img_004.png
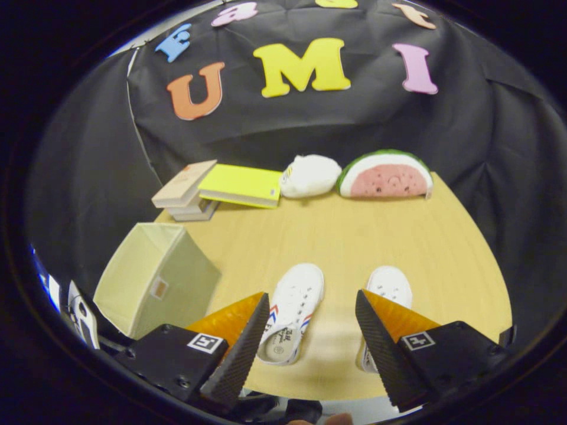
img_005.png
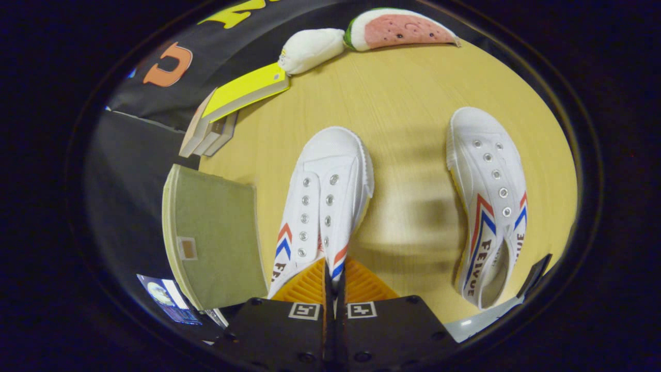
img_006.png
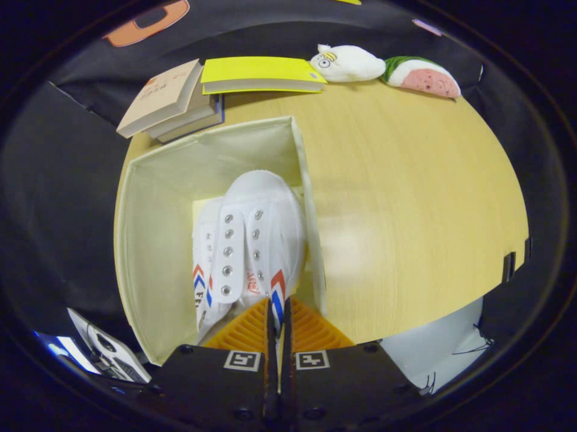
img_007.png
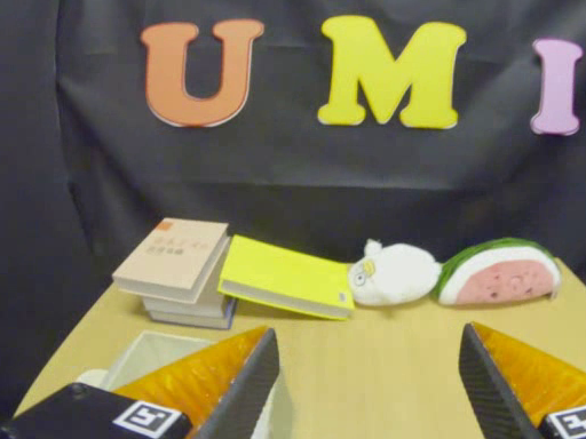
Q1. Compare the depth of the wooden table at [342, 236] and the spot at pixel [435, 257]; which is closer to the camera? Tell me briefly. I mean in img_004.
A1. the spot at pixel [435, 257]

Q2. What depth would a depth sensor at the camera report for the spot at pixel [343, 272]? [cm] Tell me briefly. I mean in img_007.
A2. The spot at pixel [343, 272] sits about 74.7 cm away.

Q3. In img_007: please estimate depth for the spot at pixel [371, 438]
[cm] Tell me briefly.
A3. The camera is 40.3 cm from the spot at pixel [371, 438].

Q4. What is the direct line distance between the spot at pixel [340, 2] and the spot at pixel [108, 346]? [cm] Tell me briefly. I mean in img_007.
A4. They're about 92.9 cm apart.

